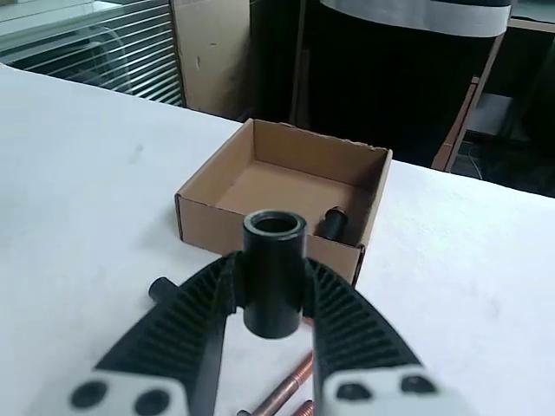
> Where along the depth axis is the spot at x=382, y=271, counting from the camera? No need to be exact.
13 inches
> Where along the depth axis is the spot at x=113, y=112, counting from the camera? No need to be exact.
21 inches
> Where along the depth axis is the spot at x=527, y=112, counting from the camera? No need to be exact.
63 inches
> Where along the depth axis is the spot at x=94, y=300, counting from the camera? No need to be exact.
11 inches
